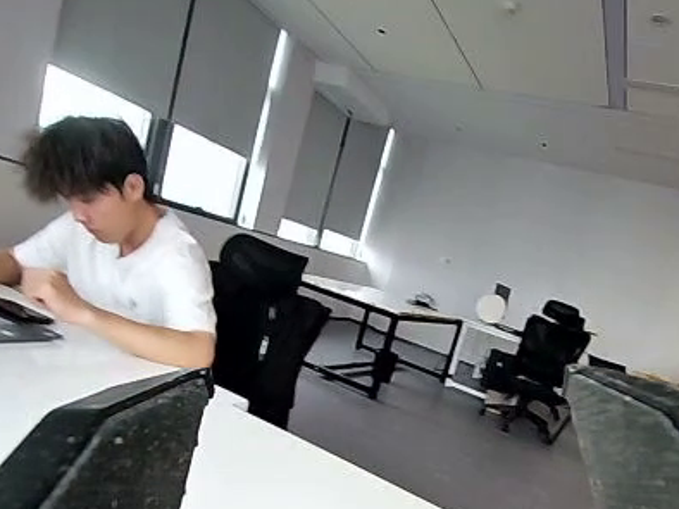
**The spot at pixel 180,313 or the spot at pixel 666,395: which one is farther away from the camera?
[a] the spot at pixel 180,313
[b] the spot at pixel 666,395**
a

**Range to the spot at pixel 619,442?
[a] 6 inches
[b] 3 inches**
b

**As seen in the photo, which lies farther from the camera: the spot at pixel 0,339 or the spot at pixel 166,437?
[a] the spot at pixel 166,437
[b] the spot at pixel 0,339**
b

**How far is the spot at pixel 0,339 away from the spot at pixel 666,395?
[a] 39 inches
[b] 73 inches
[c] 136 inches
[d] 21 inches**
a

**Which of the two, the spot at pixel 135,287 or the spot at pixel 654,414, is further from the camera?
[a] the spot at pixel 135,287
[b] the spot at pixel 654,414**
a

**Next, the distance between the spot at pixel 619,442 and the spot at pixel 135,287.
[a] 44 inches
[b] 29 inches
[c] 20 inches
[d] 66 inches**
a

**Between the spot at pixel 166,437 and the spot at pixel 654,414, what's the distance?
[a] 4 inches
[b] 3 inches
[c] 6 inches**
b

